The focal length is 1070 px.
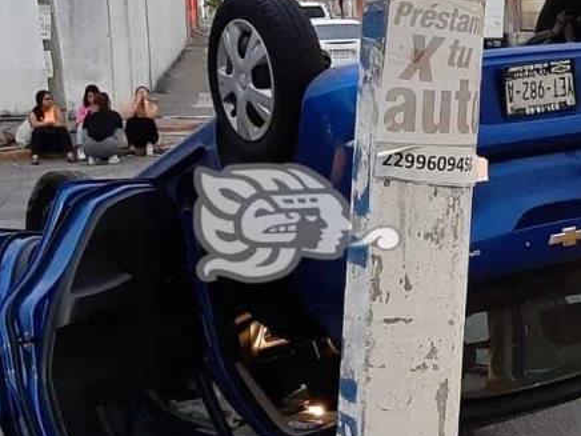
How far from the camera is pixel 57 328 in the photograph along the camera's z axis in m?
3.48

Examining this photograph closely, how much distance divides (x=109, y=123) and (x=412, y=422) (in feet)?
37.9

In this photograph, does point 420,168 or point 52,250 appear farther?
point 52,250

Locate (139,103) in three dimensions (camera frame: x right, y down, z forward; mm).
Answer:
(-2010, -1523, 14289)

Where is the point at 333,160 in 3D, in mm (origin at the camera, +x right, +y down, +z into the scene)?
(129, -171, 3203)

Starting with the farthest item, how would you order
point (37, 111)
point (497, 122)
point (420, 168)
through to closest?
point (37, 111) → point (497, 122) → point (420, 168)

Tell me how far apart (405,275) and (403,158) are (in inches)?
10.2

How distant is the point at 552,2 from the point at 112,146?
983 cm

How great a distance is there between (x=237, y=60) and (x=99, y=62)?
15.4 meters

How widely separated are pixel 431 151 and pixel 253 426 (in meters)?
1.67

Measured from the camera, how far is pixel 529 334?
3.53m

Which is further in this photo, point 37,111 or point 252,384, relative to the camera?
point 37,111

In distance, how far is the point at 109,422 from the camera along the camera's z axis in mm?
3756

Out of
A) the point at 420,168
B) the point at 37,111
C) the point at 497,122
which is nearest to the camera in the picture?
the point at 420,168

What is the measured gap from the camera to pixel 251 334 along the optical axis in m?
4.00

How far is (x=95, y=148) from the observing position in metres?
13.5

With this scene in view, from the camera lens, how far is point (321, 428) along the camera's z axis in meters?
3.69

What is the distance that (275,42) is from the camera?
332 centimetres

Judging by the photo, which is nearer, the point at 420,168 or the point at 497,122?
the point at 420,168

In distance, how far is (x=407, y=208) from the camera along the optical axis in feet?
7.65

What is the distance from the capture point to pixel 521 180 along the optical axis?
129 inches

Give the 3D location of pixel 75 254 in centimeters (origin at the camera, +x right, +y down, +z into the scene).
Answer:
(-71, 12, 353)

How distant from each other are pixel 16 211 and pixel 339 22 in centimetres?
920
